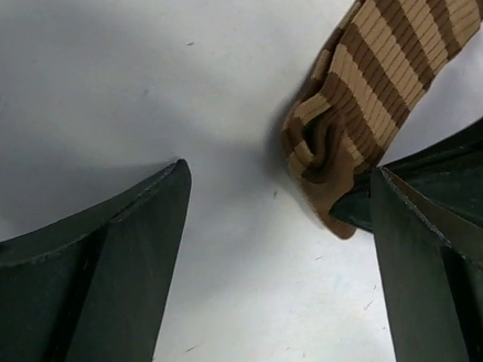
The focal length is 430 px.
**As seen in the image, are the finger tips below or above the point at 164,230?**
above

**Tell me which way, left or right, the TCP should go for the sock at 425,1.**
right

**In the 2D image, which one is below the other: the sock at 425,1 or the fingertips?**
the fingertips

